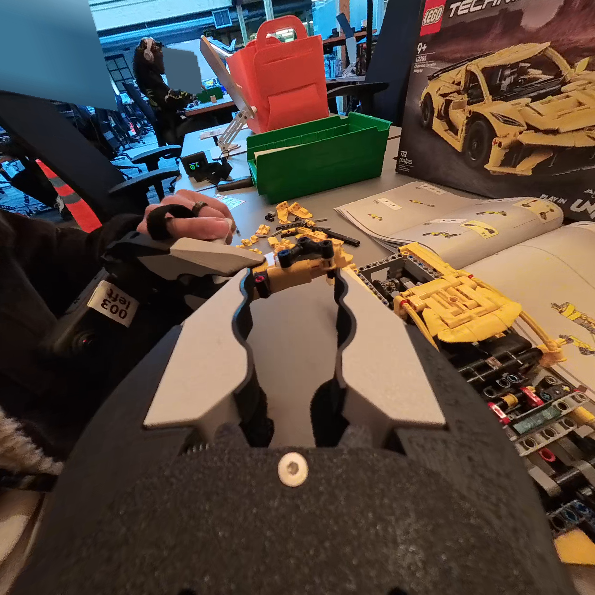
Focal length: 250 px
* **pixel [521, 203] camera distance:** 33.2 cm
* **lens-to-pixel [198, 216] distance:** 22.7 cm
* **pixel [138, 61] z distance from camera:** 215.6 cm
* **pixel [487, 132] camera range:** 38.7 cm
